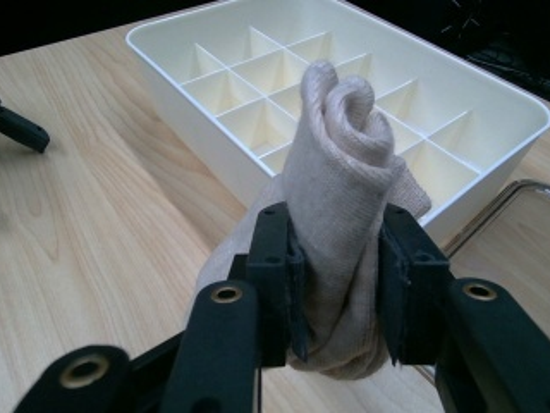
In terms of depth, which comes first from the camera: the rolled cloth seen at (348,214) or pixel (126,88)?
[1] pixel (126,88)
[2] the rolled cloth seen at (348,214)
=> 2
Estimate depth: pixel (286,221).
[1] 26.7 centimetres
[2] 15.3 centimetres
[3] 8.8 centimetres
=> 3
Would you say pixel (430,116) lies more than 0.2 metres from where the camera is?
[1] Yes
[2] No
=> 1
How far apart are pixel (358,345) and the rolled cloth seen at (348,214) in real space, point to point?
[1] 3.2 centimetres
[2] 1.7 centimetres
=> 1
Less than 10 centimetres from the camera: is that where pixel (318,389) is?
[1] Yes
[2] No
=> 2
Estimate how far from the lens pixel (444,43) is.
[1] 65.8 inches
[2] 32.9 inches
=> 1
